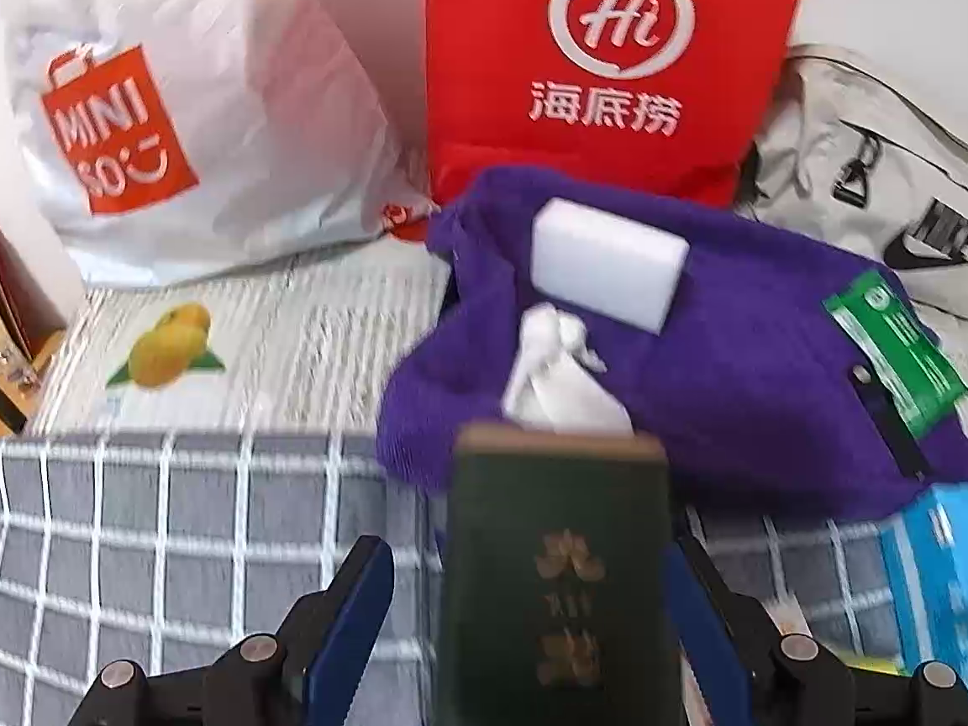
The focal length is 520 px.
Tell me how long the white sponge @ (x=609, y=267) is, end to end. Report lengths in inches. 3.3 inches.
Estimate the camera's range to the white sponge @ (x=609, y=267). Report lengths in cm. 26.9 centimetres.
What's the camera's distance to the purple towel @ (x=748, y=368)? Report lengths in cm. 29.1 centimetres.
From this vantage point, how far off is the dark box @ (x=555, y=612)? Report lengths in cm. 14.9 centimetres.
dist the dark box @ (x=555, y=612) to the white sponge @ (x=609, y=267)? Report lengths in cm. 18.7 centimetres.
